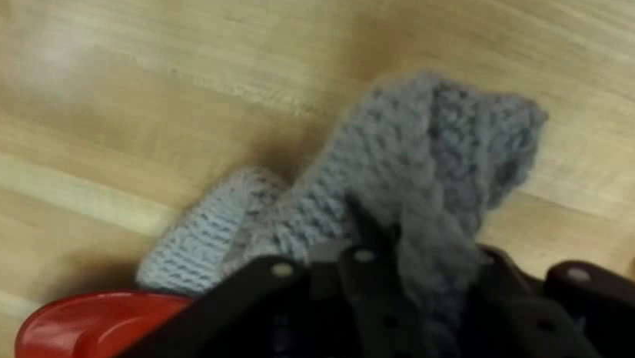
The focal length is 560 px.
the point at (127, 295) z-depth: 0.299 m
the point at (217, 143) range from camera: 0.251 m
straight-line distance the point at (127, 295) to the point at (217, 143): 0.108 m
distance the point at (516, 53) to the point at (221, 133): 0.124 m
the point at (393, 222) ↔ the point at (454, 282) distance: 0.025 m
